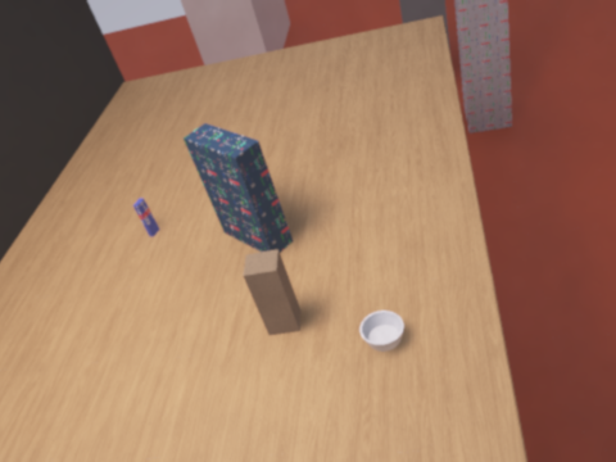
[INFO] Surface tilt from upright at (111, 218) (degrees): 90
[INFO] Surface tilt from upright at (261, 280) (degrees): 1
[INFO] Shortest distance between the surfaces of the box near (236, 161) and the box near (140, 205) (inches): 6.2
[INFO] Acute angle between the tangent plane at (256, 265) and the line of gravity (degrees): 90
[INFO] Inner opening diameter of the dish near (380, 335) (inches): 2.3
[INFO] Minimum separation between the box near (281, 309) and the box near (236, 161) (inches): 5.3
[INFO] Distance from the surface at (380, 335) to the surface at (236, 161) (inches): 13.8
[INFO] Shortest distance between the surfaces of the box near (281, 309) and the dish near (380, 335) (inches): 4.0
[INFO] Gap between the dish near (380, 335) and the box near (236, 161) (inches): 9.9
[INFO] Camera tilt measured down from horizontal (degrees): 38
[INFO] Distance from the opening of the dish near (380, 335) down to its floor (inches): 0.9
